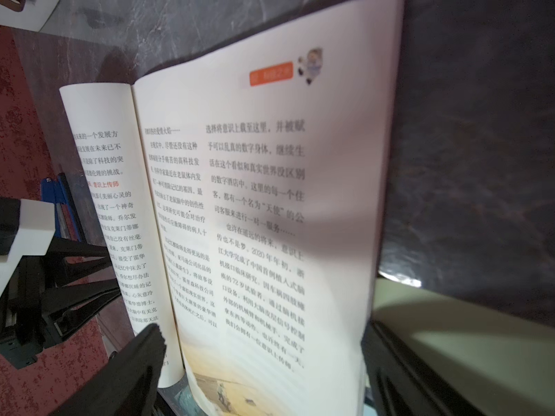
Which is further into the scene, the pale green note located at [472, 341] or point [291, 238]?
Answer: point [291, 238]
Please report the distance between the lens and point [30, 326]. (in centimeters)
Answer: about 18.9 centimeters
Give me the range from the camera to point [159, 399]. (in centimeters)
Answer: about 34.0 centimeters
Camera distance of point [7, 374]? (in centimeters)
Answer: about 46.3 centimeters
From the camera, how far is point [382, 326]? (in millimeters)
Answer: about 95 millimeters
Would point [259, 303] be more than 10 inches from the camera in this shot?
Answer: no
